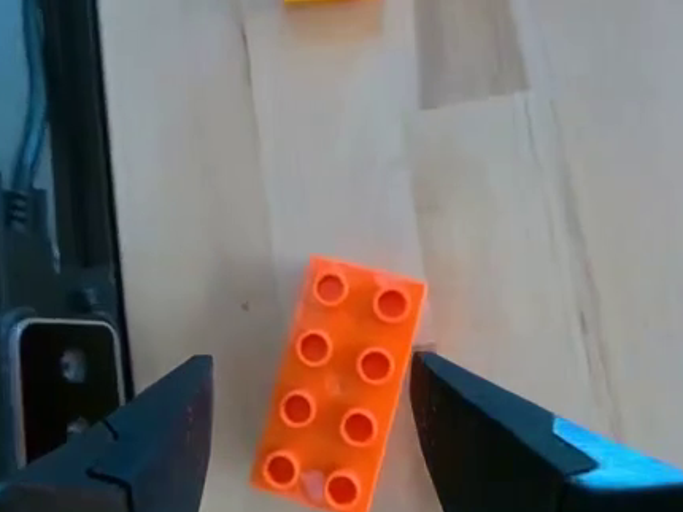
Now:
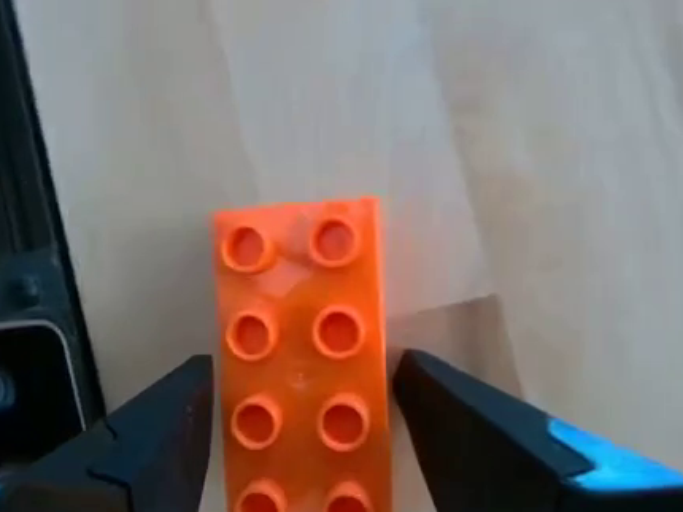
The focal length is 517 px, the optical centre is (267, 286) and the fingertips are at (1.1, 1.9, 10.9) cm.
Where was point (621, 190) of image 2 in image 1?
[525, 279]
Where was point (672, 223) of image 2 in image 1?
[556, 307]
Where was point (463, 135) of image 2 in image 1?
[423, 226]
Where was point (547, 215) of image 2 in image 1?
[474, 289]
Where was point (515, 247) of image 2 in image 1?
[450, 308]
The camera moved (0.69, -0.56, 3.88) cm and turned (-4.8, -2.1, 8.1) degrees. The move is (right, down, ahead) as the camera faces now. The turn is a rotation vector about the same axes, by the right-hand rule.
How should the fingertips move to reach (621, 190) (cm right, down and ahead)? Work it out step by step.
In image 1: (525, 279)
Lens distortion: small
Corrected for the turn = (525, 279) rotated by (4.8, 2.1, -8.1) degrees = (544, 196)
Parallax in x = 544 - 621 = -77 px
Pixels from centre = 544 - 267 = 277 px
Depth = (focal length × move right - pixels from centre × move ahead) / parallax = (517 × 0.69 - 277 × 3.88) / (-77) = (356.73 - 1074.76) / (-77) = -718.03 / (-77) = 9.3 cm
Right of the camera = (x - centre x) × depth / focal length = (621 - 267) × 9.3 / 517 = 6.4 cm
Down from the camera = (y - centre y) × depth / focal length = (190 - 286) × 9.3 / 517 = -1.7 cm
Offset = (right, down, depth) - fingertips = (6.4, -1.7, 9.3) - (1.1, 1.9, 10.9) = (5.3, -3.6, -1.6) cm
Between the fingers? no
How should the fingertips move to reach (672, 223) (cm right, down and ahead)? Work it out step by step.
In image 1: (556, 307)
Lens distortion: small
Corrected for the turn = (556, 307) rotated by (4.8, 2.1, -8.1) degrees = (579, 220)
Parallax in x = 579 - 672 = -93 px
Pixels from centre = 579 - 267 = 312 px
Depth = (focal length × move right - pixels from centre × move ahead) / parallax = (517 × 0.69 - 312 × 3.88) / (-93) = (356.73 - 1210.56) / (-93) = -853.83 / (-93) = 9.2 cm
Right of the camera = (x - centre x) × depth / focal length = (672 - 267) × 9.2 / 517 = 7.2 cm
Down from the camera = (y - centre y) × depth / focal length = (223 - 286) × 9.2 / 517 = -1.1 cm
Offset = (right, down, depth) - fingertips = (7.2, -1.1, 9.2) - (1.1, 1.9, 10.9) = (6.1, -3.0, -1.7) cm
Between the fingers? no
